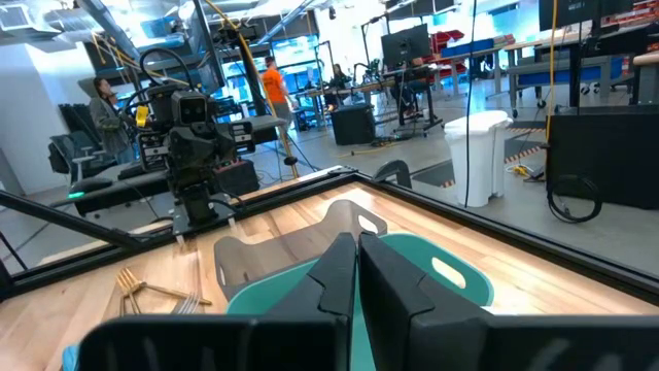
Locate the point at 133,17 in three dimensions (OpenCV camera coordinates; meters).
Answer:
(-2.670, -2.336, 4.539)

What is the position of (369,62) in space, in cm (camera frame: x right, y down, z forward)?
(63.6, -191.0, 509.8)

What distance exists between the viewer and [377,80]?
16.048 ft

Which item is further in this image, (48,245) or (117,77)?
(117,77)

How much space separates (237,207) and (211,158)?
0.768 ft

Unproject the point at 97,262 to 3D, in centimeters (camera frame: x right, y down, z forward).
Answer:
(-44.6, 14.5, 64.0)

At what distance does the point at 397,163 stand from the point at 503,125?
5.965ft

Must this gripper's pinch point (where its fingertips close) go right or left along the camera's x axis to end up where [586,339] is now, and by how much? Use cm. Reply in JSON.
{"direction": "right", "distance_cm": 1.8}

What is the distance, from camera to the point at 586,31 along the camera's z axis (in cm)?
247.6

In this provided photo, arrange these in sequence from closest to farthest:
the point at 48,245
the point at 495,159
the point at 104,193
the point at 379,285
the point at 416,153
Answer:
1. the point at 379,285
2. the point at 104,193
3. the point at 495,159
4. the point at 48,245
5. the point at 416,153

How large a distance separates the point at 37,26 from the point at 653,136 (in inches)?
248.23

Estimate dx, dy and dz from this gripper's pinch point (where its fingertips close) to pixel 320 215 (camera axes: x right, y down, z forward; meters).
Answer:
(-0.024, 0.038, 0.551)

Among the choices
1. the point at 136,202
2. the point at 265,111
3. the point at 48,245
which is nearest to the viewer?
the point at 136,202

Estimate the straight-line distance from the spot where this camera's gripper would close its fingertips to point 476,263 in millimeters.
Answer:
366

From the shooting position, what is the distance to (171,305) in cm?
46.5

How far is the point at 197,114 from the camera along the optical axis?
54.3 cm

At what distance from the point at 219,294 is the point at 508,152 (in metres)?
3.447

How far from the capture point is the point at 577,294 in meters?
0.338

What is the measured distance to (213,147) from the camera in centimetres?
48.7

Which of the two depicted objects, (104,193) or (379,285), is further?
(104,193)

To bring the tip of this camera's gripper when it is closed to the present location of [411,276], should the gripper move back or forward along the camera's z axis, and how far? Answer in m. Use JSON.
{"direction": "back", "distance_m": 0.035}

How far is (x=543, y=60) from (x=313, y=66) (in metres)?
3.191

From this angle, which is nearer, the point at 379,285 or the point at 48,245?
the point at 379,285

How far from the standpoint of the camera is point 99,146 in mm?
4500

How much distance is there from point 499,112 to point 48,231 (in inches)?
172.23

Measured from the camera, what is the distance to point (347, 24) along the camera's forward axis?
5285 millimetres

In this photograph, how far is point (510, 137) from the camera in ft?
12.138
